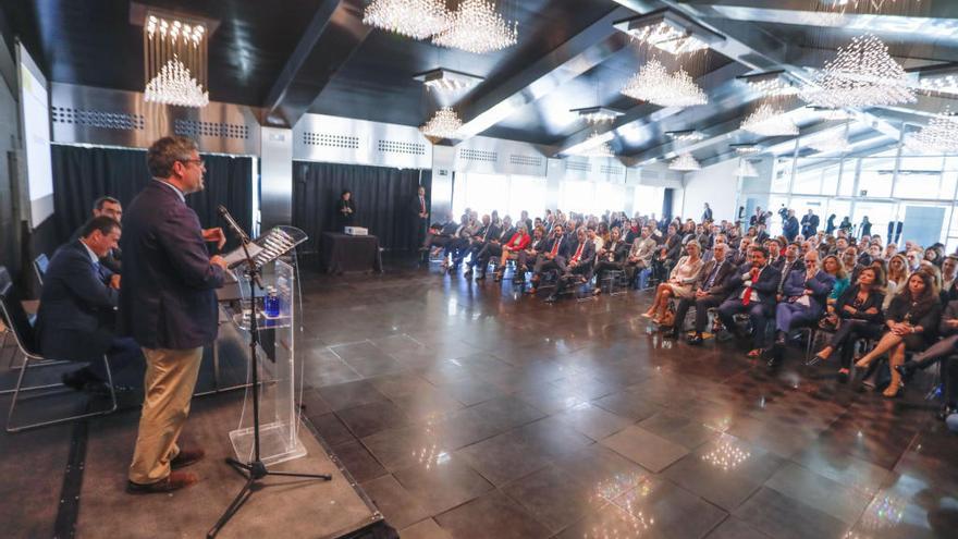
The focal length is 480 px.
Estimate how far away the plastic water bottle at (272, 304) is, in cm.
270.5
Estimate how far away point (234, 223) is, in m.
2.131
